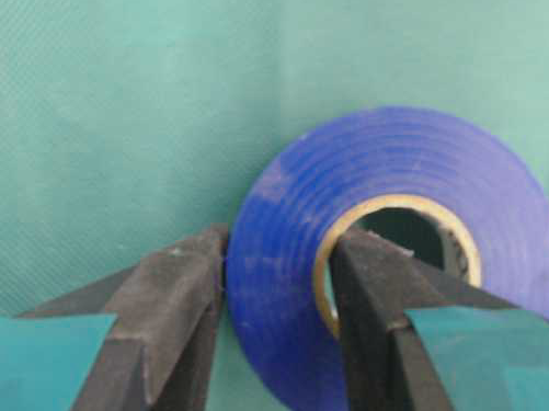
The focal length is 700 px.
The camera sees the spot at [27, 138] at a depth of 179mm.
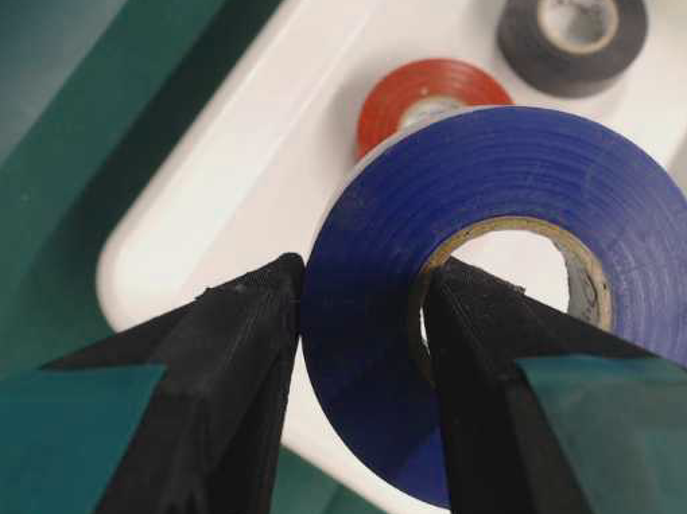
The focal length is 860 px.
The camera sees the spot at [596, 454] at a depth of 77mm.
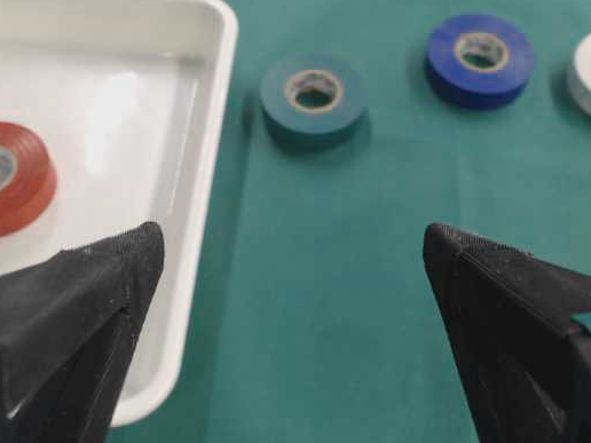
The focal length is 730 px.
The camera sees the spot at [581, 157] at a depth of 492mm.
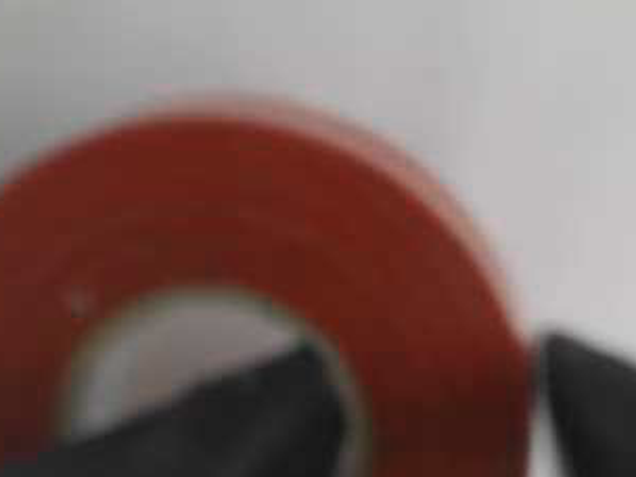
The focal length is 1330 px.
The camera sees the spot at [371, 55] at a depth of 197mm.
